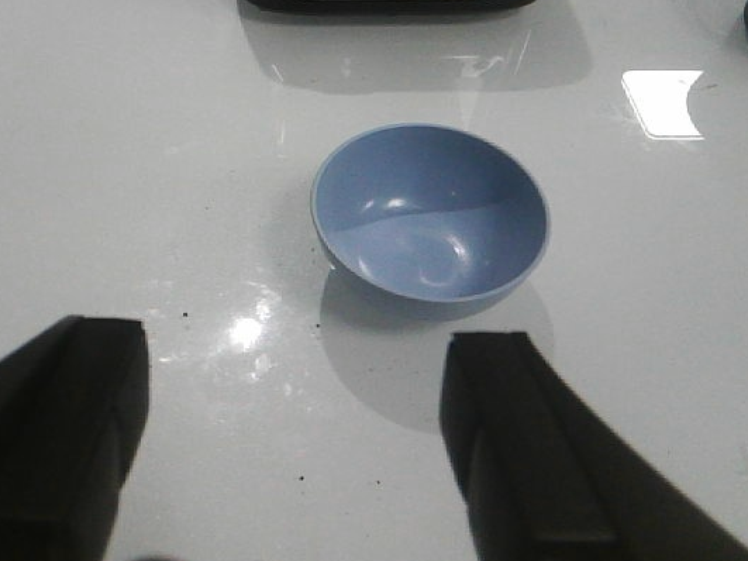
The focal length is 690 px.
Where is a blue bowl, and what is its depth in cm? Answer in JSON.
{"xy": [430, 212], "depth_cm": 45.3}
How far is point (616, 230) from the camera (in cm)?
45.2
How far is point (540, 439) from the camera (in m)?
0.086
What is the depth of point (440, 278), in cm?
42.2
